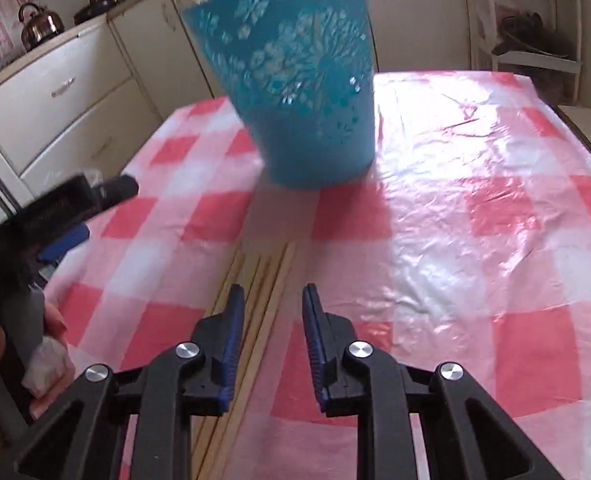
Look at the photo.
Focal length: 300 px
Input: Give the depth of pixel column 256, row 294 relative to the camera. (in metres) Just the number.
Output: 0.182
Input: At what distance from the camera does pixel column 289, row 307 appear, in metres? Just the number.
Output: 0.171
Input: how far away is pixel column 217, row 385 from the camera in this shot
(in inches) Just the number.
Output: 2.9
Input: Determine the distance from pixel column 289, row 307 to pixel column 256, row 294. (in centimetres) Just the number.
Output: 2.4
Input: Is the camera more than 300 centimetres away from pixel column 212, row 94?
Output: No
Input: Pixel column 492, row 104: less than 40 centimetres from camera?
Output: Yes
